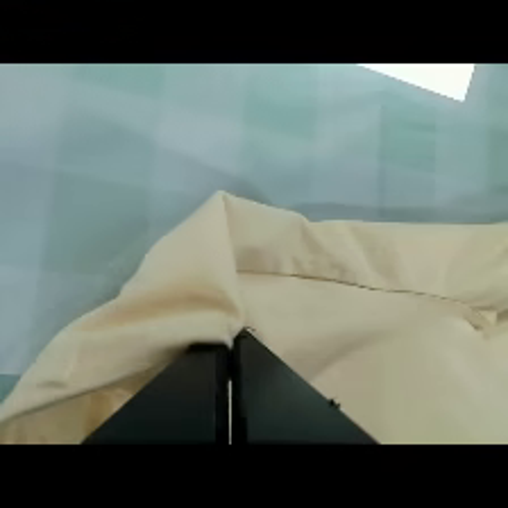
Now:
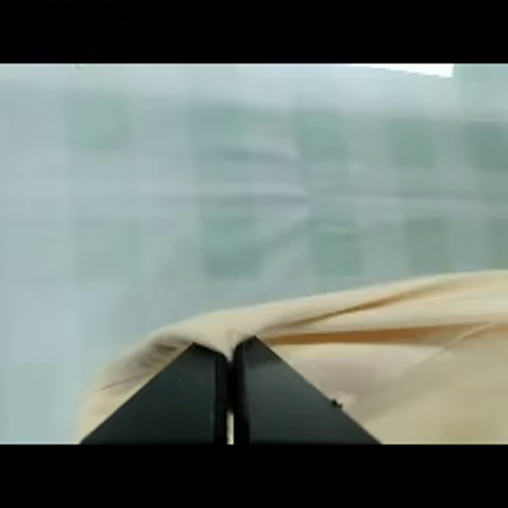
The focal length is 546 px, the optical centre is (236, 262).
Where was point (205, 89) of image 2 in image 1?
out of view
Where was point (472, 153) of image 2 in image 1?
out of view
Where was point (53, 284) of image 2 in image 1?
out of view
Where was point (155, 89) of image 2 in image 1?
out of view
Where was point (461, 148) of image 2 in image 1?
out of view
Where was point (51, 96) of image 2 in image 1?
out of view
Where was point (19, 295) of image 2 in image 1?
out of view
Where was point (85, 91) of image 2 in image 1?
out of view
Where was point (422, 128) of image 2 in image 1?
out of view
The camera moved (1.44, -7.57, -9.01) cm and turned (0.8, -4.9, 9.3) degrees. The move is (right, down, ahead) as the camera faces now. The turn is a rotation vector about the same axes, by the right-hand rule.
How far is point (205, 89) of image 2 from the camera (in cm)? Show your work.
In image 1: out of view, so can't triangulate
Estimated depth ≈ 35.7 cm
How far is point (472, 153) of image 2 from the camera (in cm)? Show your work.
In image 1: out of view, so can't triangulate
Estimated depth ≈ 42.2 cm
